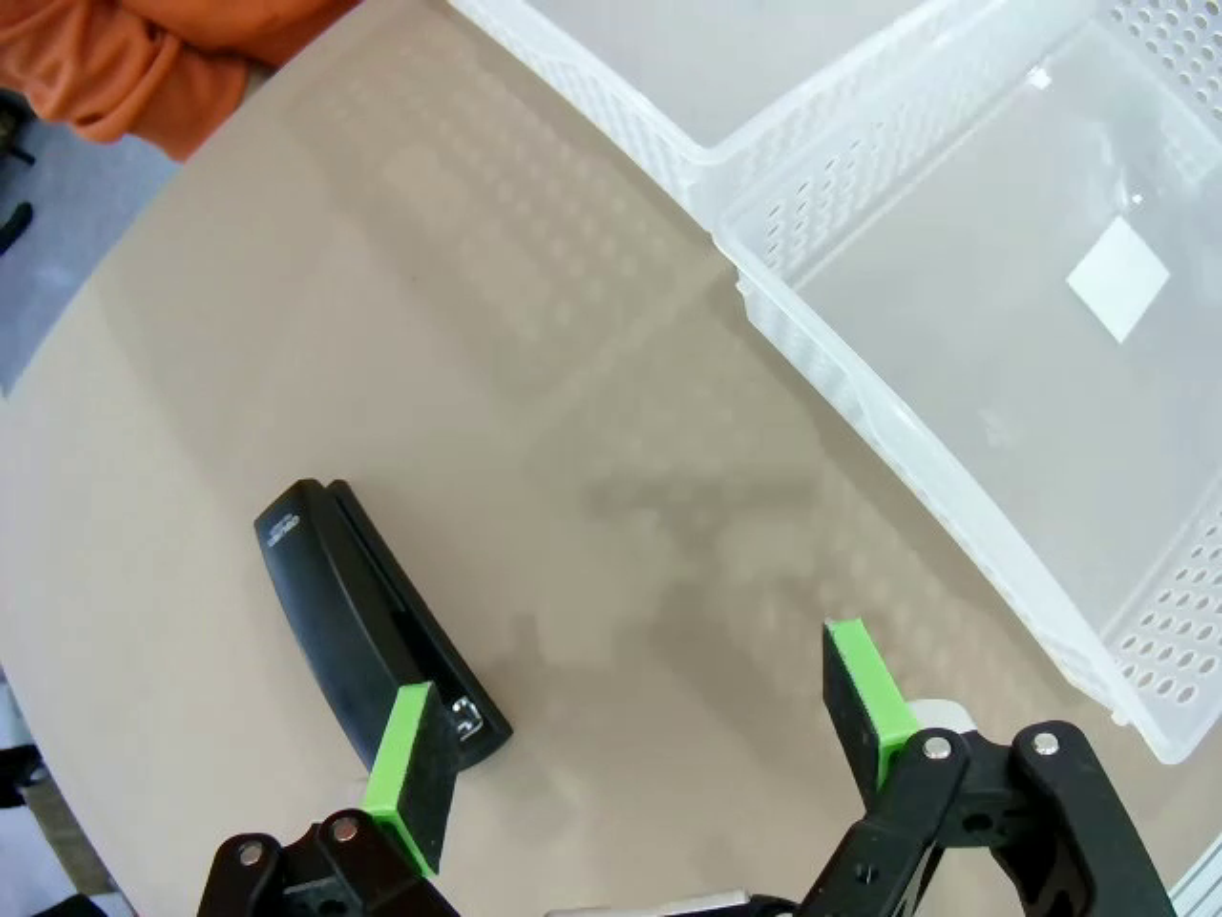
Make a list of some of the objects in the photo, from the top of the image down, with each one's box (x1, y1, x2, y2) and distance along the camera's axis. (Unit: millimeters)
1. clear plastic basket: [716, 0, 1222, 762]; 234 mm
2. clear plastic basket: [451, 0, 1092, 227]; 259 mm
3. black stapler: [254, 480, 512, 770]; 210 mm

